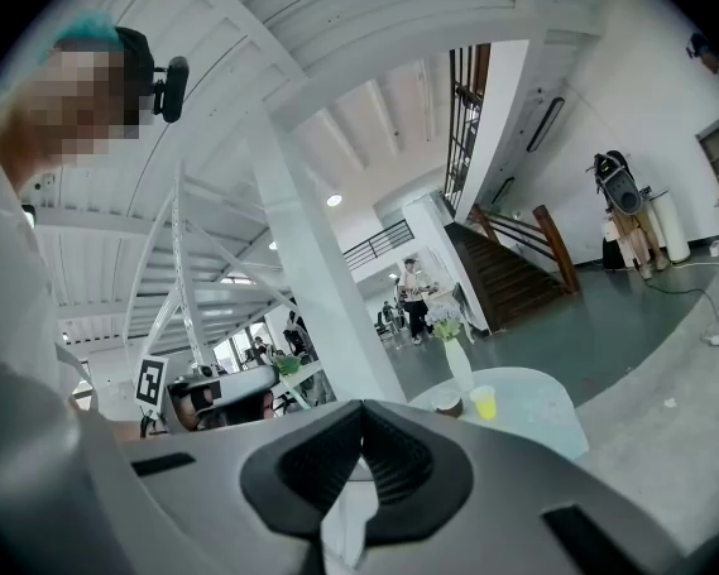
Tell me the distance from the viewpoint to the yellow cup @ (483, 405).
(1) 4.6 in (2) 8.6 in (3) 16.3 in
(3) 16.3 in
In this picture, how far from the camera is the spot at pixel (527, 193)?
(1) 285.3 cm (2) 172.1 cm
(1) 285.3 cm
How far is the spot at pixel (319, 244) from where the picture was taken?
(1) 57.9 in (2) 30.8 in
(2) 30.8 in
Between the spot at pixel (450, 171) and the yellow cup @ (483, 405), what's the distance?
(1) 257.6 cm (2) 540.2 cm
(2) 540.2 cm
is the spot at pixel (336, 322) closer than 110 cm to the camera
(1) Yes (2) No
(1) Yes
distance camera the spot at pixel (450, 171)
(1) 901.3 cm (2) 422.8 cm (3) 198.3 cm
(2) 422.8 cm
